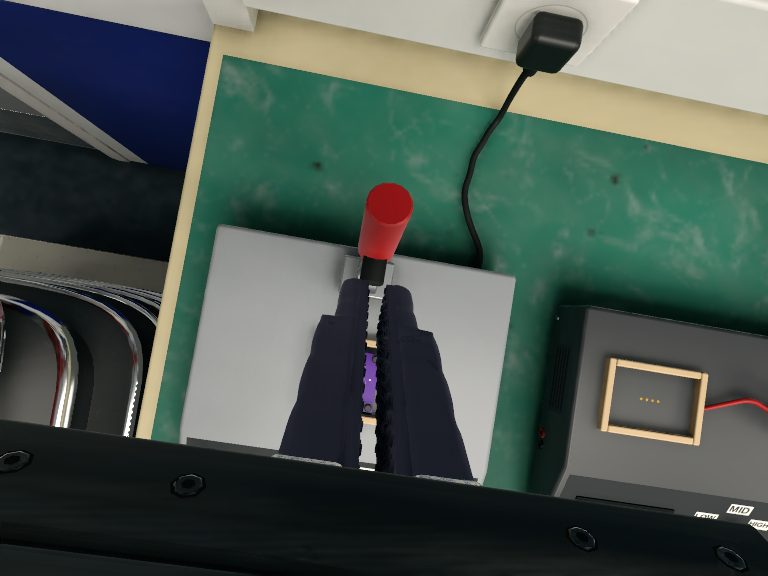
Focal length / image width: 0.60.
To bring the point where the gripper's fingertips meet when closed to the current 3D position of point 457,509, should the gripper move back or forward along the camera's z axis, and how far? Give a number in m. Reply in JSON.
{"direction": "back", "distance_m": 0.136}

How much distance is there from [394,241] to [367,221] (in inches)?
0.87

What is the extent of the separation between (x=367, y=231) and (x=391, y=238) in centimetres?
1.3

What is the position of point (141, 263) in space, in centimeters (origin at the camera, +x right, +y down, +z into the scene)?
(-55.2, -5.6, 107.1)

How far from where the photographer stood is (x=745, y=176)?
0.48 meters

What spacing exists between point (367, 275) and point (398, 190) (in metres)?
0.06

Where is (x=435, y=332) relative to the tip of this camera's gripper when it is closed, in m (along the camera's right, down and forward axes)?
(0.047, 0.028, 0.178)

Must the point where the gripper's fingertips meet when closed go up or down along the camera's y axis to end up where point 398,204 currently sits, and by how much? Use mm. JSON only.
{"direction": "up", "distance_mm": 47}

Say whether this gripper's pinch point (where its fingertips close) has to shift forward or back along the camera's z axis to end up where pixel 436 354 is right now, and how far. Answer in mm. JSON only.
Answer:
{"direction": "back", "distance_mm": 62}

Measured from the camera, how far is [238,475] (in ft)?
0.23

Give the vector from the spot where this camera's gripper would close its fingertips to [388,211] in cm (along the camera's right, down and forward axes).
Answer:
(0.7, -4.3, 0.6)

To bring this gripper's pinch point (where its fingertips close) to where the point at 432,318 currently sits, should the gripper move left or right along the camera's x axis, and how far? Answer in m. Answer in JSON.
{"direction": "right", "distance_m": 0.045}

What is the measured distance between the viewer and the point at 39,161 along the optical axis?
121.0 centimetres

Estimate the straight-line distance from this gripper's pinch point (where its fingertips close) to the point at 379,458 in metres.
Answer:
0.10

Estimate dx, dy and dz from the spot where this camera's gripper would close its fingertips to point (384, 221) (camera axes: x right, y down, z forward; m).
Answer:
(0.005, -0.039, 0.005)

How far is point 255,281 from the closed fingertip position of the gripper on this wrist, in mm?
195

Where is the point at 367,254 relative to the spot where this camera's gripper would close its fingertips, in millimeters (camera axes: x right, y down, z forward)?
(-4, -27, 55)

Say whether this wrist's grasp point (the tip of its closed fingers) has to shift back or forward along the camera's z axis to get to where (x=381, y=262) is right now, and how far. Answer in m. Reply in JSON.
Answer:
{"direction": "forward", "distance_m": 0.058}

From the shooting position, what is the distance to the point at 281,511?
66 mm

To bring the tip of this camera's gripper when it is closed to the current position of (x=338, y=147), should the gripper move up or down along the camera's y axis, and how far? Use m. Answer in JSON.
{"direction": "up", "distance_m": 0.142}
